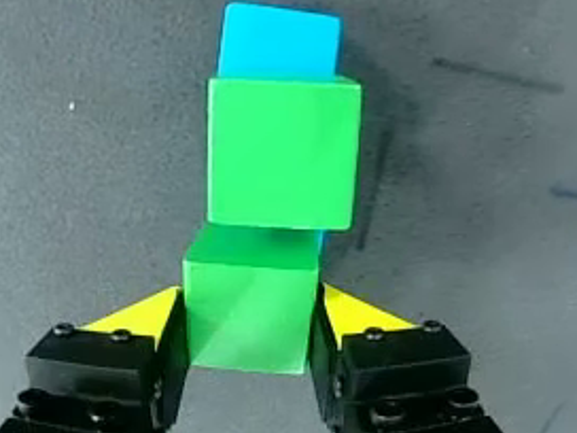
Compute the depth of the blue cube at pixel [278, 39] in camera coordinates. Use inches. 4.1
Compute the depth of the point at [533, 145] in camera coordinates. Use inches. 5.5
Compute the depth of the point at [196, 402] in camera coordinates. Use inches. 7.4
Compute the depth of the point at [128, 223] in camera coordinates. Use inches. 6.2
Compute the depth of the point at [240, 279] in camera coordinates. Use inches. 3.9
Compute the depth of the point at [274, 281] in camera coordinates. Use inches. 3.9
